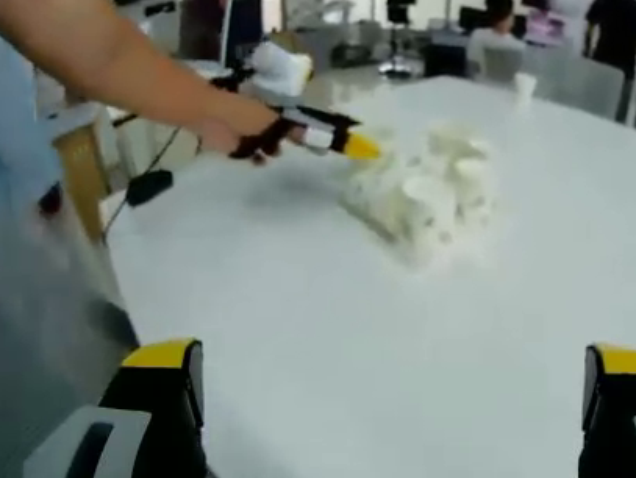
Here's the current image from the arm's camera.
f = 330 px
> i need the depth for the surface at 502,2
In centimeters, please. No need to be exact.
142 cm.
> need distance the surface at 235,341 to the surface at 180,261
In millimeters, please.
149 mm.
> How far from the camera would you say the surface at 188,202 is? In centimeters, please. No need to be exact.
50 cm.
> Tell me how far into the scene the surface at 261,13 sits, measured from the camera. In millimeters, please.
5232 mm.
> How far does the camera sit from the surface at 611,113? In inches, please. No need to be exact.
31 in.
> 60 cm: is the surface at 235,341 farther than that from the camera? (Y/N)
N.
